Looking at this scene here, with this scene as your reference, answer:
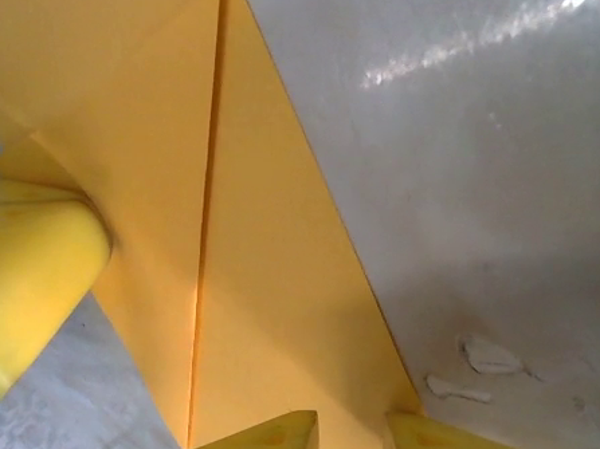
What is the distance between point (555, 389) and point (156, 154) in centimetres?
7.7

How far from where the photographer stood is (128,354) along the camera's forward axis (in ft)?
0.517

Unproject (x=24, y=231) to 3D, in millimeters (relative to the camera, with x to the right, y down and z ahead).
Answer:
(-55, 1, 110)

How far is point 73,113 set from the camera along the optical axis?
0.376 ft

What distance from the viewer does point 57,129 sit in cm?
12.3

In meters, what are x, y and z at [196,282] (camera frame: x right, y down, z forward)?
(-0.021, 0.012, 0.112)

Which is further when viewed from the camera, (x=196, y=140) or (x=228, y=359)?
(x=228, y=359)

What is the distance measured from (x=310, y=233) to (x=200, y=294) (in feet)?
0.134

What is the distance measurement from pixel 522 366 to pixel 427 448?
0.060 feet

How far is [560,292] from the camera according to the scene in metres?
0.059

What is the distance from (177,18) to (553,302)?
6.6cm

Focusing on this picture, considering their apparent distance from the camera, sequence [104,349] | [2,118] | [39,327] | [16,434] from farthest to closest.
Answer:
[16,434]
[104,349]
[2,118]
[39,327]

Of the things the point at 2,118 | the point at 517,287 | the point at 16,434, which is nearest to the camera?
the point at 517,287

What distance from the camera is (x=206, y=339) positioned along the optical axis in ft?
0.399

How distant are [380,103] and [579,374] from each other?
0.041m

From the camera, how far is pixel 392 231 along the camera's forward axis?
0.071 meters

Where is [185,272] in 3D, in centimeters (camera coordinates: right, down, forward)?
(-2.4, 1.0, 11.3)

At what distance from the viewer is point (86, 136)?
0.377 ft

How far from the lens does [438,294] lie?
2.79 inches

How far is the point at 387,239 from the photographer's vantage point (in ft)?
0.238

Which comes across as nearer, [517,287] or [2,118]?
[517,287]

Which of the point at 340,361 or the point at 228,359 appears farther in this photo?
the point at 228,359

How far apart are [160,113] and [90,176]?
0.037 meters
